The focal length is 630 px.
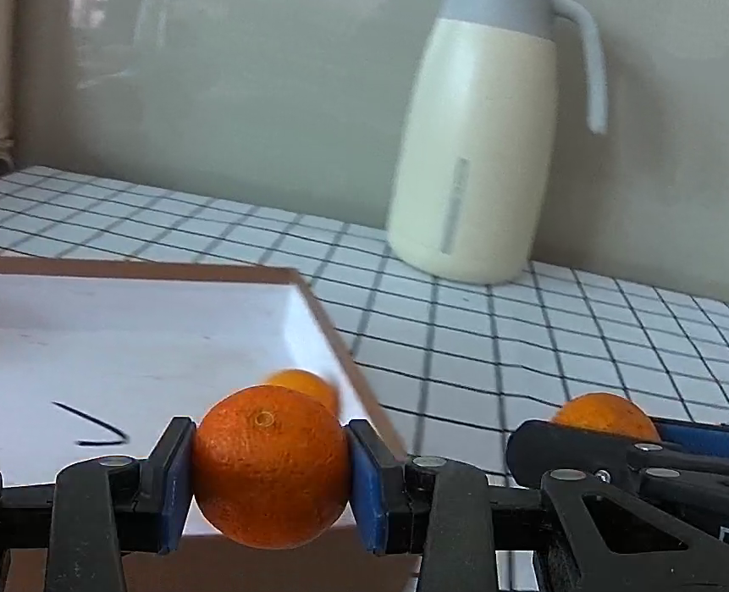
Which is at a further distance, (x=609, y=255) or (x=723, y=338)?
(x=609, y=255)

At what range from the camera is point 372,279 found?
0.515 meters

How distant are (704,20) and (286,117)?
1.532ft

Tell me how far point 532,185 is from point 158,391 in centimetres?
35.8

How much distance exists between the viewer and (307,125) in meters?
0.650

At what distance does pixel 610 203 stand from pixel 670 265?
4.00 inches

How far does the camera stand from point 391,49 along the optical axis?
610mm

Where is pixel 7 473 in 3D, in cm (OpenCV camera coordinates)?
(-15.0, 7.8, 23.2)

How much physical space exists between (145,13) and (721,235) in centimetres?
68.7

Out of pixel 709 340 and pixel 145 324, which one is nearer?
pixel 145 324

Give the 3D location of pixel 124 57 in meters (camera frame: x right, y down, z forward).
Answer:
(-0.266, -0.273, 0.647)

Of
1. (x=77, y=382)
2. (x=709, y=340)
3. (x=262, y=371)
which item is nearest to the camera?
(x=77, y=382)

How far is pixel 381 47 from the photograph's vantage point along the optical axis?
2.009ft

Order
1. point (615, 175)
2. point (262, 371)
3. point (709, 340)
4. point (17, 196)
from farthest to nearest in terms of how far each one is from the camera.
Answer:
point (615, 175), point (17, 196), point (709, 340), point (262, 371)

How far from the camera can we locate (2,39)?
62.1 centimetres

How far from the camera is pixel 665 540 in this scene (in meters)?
0.079

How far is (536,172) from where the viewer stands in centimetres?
52.3

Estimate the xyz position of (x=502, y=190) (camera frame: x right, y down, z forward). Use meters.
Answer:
(0.115, -0.086, 0.510)

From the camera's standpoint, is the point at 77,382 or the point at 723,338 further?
the point at 723,338

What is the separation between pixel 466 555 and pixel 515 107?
0.465 metres

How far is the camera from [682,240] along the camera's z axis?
2.077ft

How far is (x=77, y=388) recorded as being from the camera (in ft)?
0.978

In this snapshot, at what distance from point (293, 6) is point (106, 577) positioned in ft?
2.090
